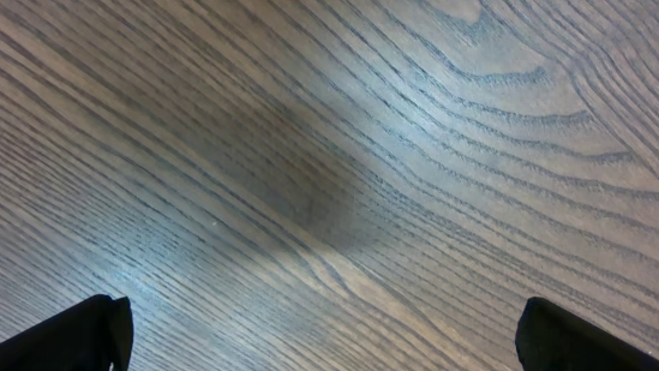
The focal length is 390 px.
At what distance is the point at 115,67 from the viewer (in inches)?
6.28

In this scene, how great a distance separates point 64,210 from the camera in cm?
17.3

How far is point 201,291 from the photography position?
0.625ft

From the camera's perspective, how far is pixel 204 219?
18.1 centimetres

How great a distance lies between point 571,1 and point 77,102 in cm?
21.8

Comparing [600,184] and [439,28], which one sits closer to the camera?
[439,28]

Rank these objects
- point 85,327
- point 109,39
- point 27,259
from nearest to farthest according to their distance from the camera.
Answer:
point 85,327, point 109,39, point 27,259

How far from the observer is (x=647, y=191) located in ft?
0.651

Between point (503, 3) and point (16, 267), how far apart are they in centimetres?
25.3

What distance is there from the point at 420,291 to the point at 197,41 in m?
0.159

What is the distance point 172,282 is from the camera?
18.8 centimetres

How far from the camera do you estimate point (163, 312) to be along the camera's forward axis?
19.2 cm

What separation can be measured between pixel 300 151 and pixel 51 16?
11.7cm

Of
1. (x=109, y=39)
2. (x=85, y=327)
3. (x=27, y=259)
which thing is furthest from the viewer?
(x=27, y=259)

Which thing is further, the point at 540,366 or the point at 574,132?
the point at 574,132

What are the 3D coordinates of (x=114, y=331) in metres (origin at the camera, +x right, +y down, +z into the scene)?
(-0.052, 0.035, 0.091)

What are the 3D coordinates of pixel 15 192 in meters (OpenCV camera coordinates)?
(-0.143, 0.003, 0.169)

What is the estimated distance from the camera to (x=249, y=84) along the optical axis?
0.167 m

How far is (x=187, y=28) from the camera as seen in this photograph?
0.519 feet

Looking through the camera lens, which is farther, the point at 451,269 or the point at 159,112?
the point at 451,269

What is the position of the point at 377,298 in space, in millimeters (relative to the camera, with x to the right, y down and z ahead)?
(24, 57, 201)

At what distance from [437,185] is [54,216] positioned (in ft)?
0.589

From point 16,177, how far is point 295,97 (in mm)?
131
